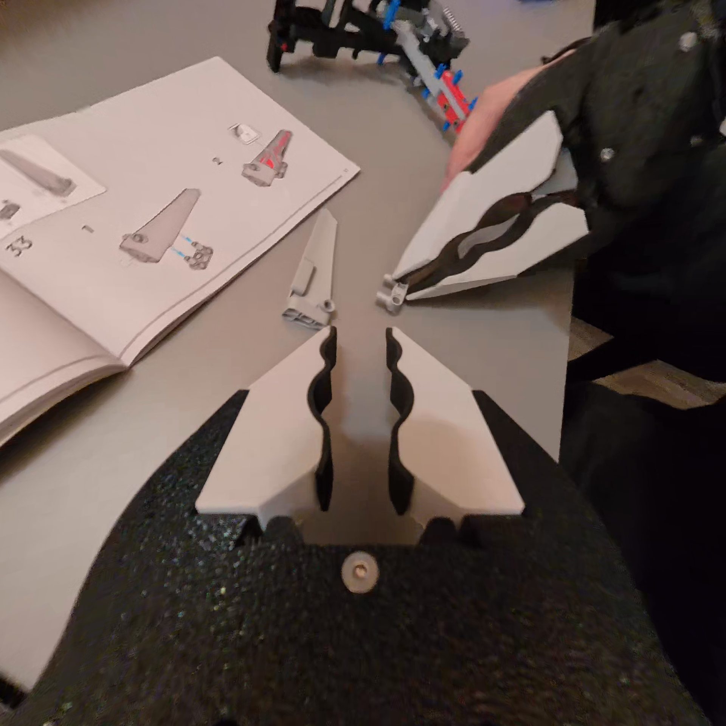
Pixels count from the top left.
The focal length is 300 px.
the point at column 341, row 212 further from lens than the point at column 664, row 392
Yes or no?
No
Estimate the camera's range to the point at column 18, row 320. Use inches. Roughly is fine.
5 inches
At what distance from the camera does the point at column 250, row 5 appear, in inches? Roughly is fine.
10 inches
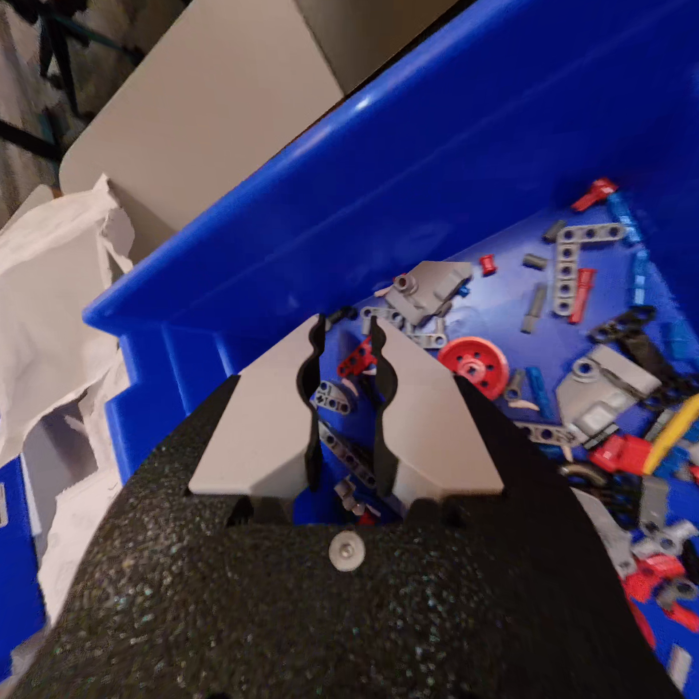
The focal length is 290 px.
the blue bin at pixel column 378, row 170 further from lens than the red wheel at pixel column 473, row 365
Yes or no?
No
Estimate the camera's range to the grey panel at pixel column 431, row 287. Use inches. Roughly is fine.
6 inches
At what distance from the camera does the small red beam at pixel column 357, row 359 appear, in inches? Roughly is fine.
7 inches
